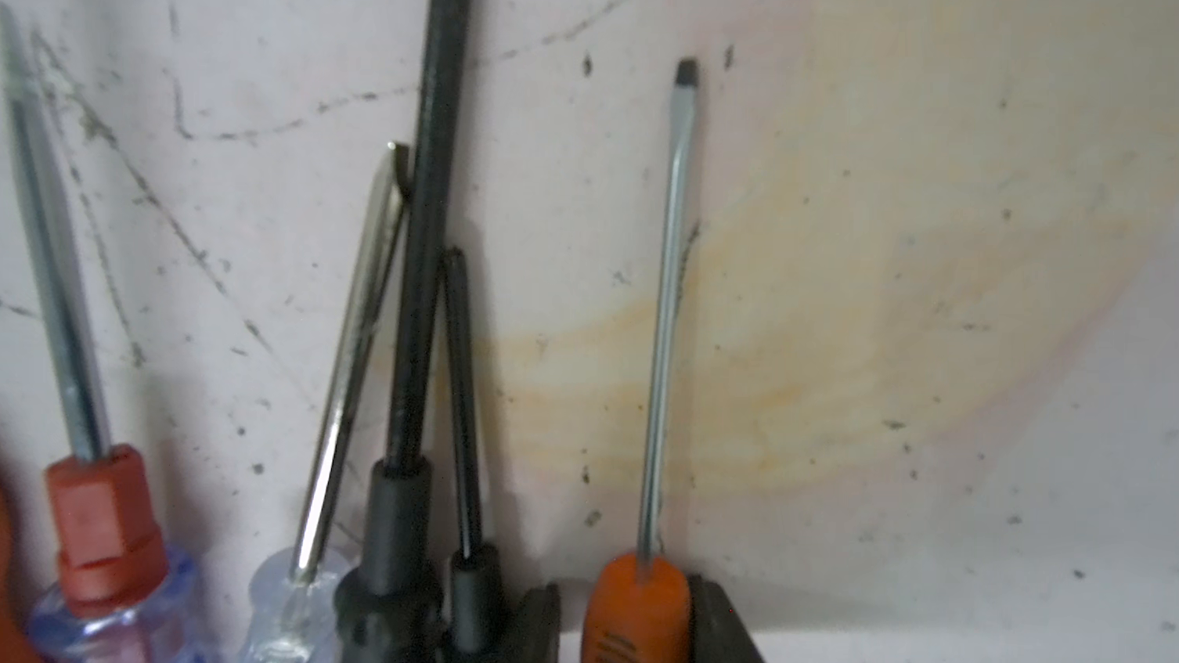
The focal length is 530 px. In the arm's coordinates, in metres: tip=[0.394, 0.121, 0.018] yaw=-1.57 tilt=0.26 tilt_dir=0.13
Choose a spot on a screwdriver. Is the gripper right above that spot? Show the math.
Screwdriver: at (636, 653)
Going straight down, the gripper lands at: (618, 619)
Offset right in the picture ≈ 0.003 m
Offset up in the picture ≈ 0.006 m, ignoring height (the point only appears below the landing spot because of the viewpoint)
Picture right, in the arm's axes = (cos(yaw), sin(yaw)) = (cos(-1.57), sin(-1.57)) = (0.001, -1.000)
Picture up, in the arm's axes = (-sin(yaw), cos(yaw)) = (1.000, 0.001)
Move = offset right × picture right + offset up × picture up = 0.003 × (0.001, -1.000) + 0.006 × (1.000, 0.001) = (0.006, -0.003) m
New position = tip + move = (0.394, 0.121) + (0.006, -0.003) = (0.400, 0.118) m
Length of the move = √(0.006² + (-0.003)²) = 0.007 m
Lined up (within 0.02 m)? 0.007 < 0.02, so yes
